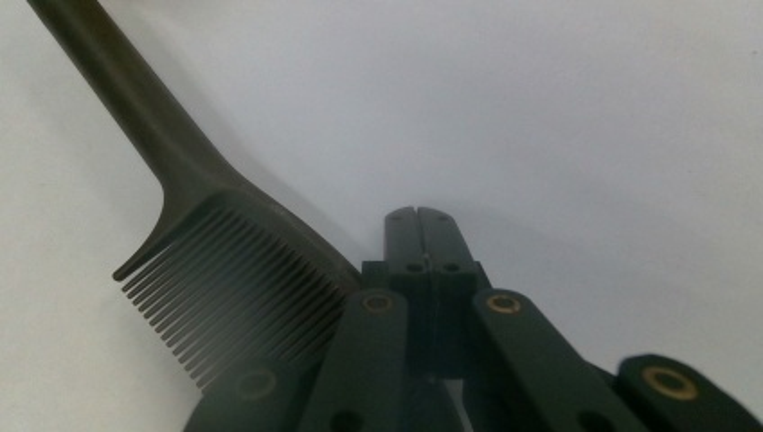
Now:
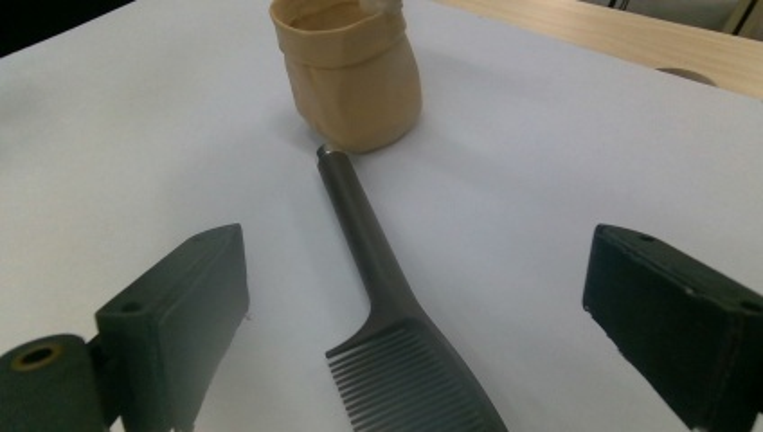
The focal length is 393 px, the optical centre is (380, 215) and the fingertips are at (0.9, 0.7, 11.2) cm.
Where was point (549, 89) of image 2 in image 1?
out of view
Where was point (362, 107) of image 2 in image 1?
out of view
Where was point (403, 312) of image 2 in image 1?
[212, 183]
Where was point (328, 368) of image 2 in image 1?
[123, 293]
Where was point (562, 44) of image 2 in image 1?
out of view
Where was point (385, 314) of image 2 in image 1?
[188, 192]
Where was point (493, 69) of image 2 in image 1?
out of view
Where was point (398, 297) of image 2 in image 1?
[199, 164]
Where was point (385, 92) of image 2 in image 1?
out of view
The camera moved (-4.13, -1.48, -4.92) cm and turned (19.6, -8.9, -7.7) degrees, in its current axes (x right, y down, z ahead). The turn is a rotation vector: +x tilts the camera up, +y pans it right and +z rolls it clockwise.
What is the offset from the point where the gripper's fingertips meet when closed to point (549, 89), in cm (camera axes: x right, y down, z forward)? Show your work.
Match in image 1: out of view, so can't triangulate
Depth by eye ≈ 25.6 cm
Right of the camera = (x − centre x) × depth ÷ focal length = (549 − 380) × 25.6 ÷ 393 = 11.0 cm
Down from the camera = (y − centre y) × depth ÷ focal length = (89 − 215) × 25.6 ÷ 393 = -8.2 cm
From the fingertips = (right, down, depth) − fingertips = (11.0, -8.2, 25.6) − (0.9, 0.7, 11.2) = (10.1, -8.9, 14.4) cm
Between the fingers? no
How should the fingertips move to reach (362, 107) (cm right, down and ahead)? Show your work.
Match in image 1: out of view, so can't triangulate
Depth by eye ≈ 21.7 cm
Right of the camera = (x − centre x) × depth ÷ focal length = (362 − 380) × 21.7 ÷ 393 = -1.0 cm
Down from the camera = (y − centre y) × depth ÷ focal length = (107 − 215) × 21.7 ÷ 393 = -6.0 cm
From the fingertips = (right, down, depth) − fingertips = (-1.0, -6.0, 21.7) − (0.9, 0.7, 11.2) = (-1.9, -6.7, 10.5) cm
Between the fingers? no
